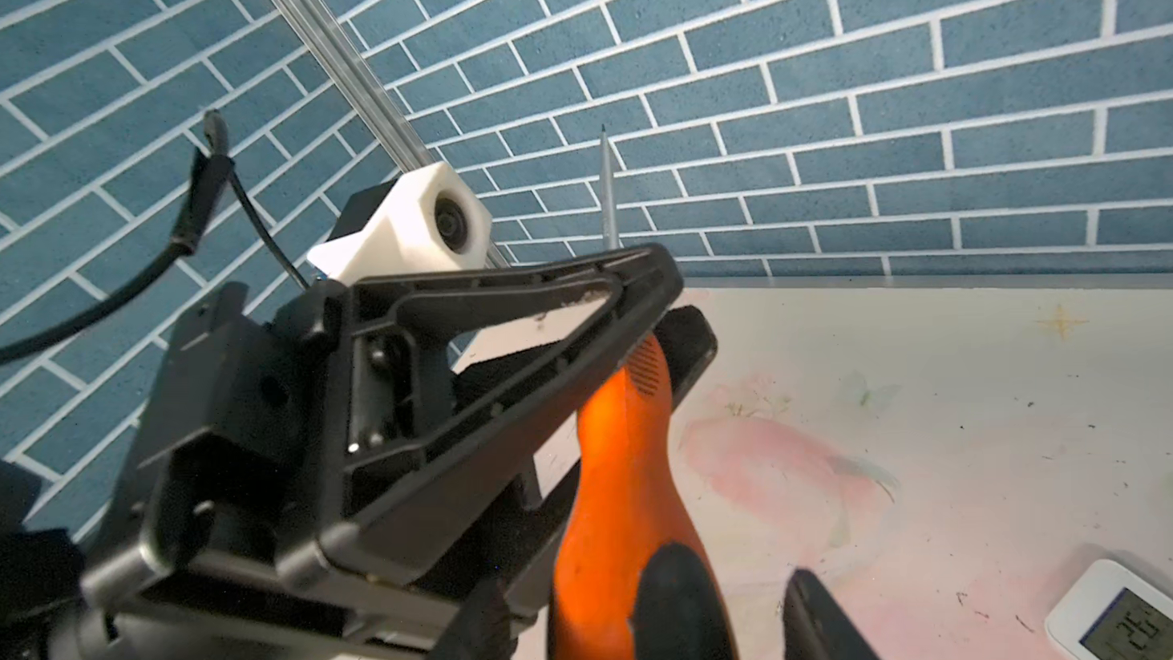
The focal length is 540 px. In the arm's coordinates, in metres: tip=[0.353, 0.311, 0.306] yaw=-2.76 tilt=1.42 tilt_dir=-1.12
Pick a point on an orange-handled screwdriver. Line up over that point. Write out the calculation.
Orange-handled screwdriver: at (643, 650)
Going straight down, the gripper lands at: (632, 601)
Gap right in the image: about 0.006 m
Gap up in the image: about -0.012 m
Image right, in the arm's axes = (cos(yaw), sin(yaw)) = (cos(-2.76), sin(-2.76)) = (-0.928, -0.372)
Image up, in the arm's axes = (-sin(yaw), cos(yaw)) = (0.372, -0.928)
Move = gap right * image right + gap up * image up = 0.006 * (-0.928, -0.372) + (-0.012) * (0.372, -0.928) = (-0.010, 0.009) m
Target = tip + move = (0.353, 0.311) + (-0.010, 0.009) = (0.343, 0.320) m
Distance to move = sqrt((-0.010)^2 + 0.009^2) = 0.013 m
Lined up before moving (within 0.02 m)? 0.013 < 0.02, so yes
